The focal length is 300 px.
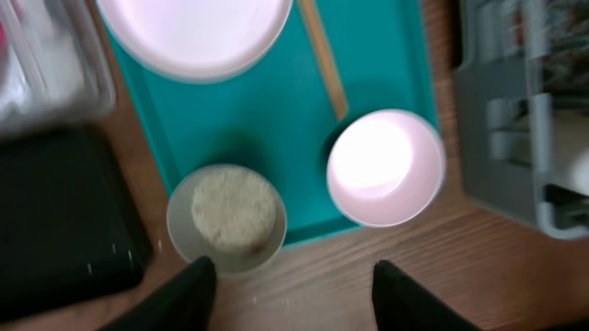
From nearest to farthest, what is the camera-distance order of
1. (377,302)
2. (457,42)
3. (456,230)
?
(377,302) < (457,42) < (456,230)

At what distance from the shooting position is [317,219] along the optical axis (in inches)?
13.98

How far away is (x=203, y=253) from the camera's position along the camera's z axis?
1.076 feet

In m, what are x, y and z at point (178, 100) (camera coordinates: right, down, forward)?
(-0.124, -0.070, 0.315)

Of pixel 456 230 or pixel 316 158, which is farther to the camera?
pixel 456 230

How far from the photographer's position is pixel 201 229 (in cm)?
33.9

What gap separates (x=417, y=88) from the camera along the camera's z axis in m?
0.325

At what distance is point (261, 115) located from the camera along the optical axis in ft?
1.063

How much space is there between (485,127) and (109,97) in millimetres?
384

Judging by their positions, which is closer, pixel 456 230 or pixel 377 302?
pixel 377 302

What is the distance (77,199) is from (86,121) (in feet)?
0.288

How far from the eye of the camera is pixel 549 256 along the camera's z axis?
39.2cm

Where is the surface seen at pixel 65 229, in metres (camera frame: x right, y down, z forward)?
(-0.262, 0.072, 0.337)

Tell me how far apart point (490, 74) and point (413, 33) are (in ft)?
0.282

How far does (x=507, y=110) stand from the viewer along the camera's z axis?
27.3 centimetres

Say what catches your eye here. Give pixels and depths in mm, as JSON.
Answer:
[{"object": "white plate", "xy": [199, 33], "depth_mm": 300}, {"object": "chopsticks", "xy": [321, 60], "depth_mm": 308}, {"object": "empty white bowl", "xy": [385, 167], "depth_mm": 338}]

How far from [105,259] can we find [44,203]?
90mm

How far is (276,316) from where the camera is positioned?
38.7 cm
